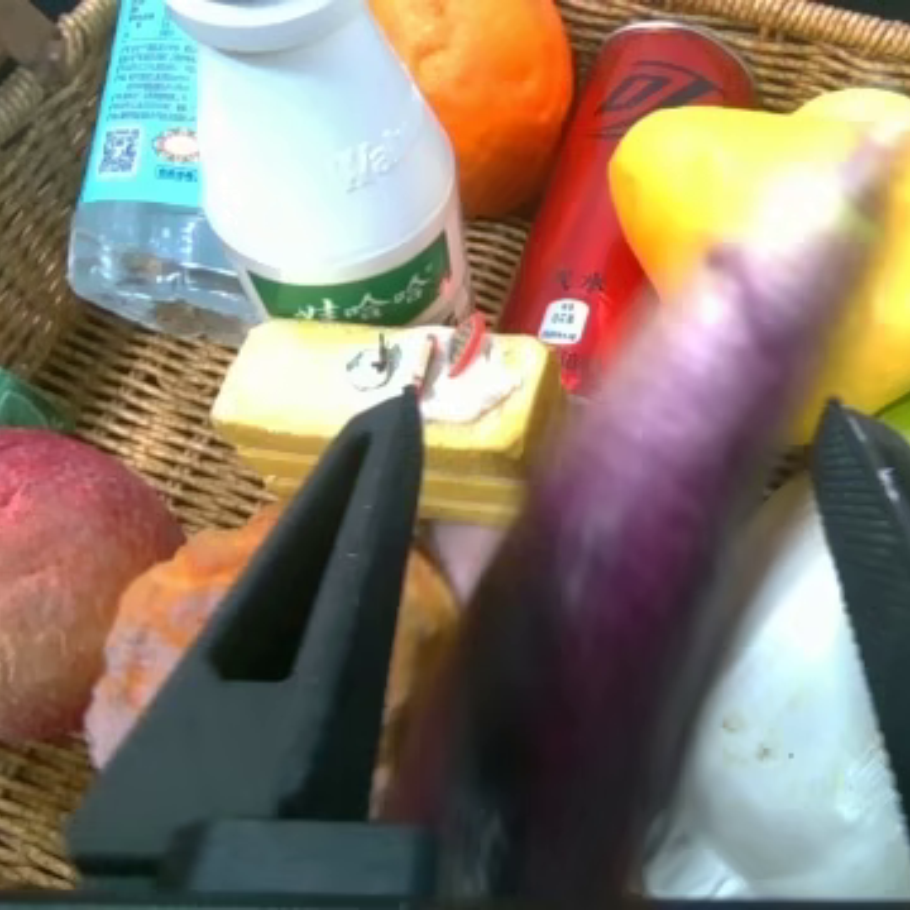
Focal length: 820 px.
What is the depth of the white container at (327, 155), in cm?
15.3
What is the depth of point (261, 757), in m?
0.076
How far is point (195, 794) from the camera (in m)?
0.073
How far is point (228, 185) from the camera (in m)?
0.148
